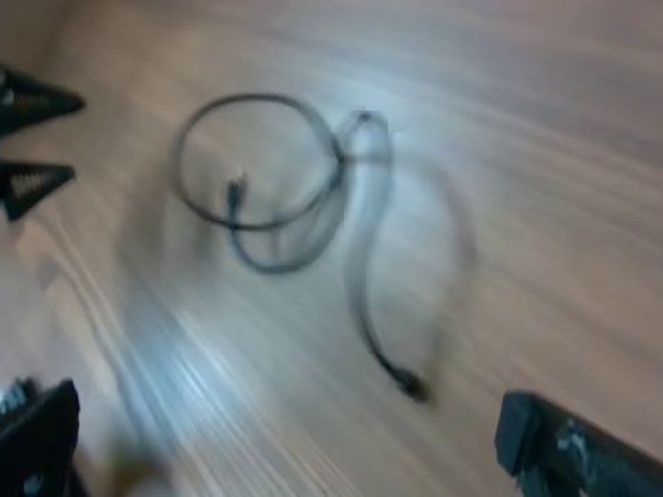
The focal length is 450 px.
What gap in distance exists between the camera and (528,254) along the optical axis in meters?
0.297

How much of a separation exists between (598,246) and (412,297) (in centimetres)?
11.8

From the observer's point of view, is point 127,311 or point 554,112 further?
point 127,311

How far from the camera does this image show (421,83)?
357 millimetres

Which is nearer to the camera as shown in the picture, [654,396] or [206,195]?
[654,396]

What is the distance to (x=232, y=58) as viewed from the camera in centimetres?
46.4

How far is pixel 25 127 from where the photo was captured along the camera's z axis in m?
0.320

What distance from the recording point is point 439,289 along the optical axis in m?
0.317

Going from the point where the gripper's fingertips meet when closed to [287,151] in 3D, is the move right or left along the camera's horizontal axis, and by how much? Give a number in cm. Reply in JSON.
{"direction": "left", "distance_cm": 3.2}

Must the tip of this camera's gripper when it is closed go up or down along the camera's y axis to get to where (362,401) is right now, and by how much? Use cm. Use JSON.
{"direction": "down", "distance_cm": 7.5}

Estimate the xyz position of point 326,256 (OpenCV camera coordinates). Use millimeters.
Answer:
(-5, 6, 363)

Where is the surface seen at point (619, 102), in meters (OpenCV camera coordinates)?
(0.179, -0.091, 0.292)

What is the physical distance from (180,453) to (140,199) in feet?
0.881

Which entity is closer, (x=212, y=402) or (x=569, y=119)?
(x=569, y=119)

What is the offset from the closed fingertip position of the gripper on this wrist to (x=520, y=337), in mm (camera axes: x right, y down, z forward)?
(125, 21, 195)

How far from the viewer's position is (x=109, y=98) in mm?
556

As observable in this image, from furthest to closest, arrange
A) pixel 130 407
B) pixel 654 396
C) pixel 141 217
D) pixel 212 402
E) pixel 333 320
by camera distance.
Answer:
pixel 141 217 > pixel 130 407 > pixel 212 402 > pixel 333 320 > pixel 654 396

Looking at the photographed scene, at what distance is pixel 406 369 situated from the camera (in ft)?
1.037

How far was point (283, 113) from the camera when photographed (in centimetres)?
41.6

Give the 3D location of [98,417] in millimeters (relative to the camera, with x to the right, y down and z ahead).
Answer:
(-242, 176, 445)

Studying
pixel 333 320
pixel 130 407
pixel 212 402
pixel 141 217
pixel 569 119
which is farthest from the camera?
pixel 141 217

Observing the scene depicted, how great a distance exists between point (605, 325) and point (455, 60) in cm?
21.4

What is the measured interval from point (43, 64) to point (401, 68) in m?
0.606

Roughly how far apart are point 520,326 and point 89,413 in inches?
16.82

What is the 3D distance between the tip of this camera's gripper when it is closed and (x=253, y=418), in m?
0.293

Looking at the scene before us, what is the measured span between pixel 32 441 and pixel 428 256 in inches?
11.05

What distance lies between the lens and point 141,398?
42.3 cm
